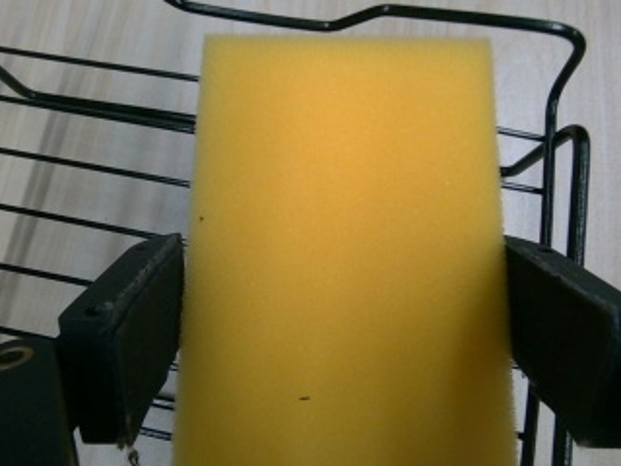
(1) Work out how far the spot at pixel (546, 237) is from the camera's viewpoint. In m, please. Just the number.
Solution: 0.127
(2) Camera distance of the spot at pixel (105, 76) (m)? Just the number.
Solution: 0.167
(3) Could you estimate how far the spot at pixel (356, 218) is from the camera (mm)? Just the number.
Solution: 92
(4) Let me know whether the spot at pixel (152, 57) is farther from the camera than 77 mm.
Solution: Yes.
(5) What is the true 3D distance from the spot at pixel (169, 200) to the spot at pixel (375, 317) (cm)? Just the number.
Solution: 10.0
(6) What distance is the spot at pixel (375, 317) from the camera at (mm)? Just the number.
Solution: 89
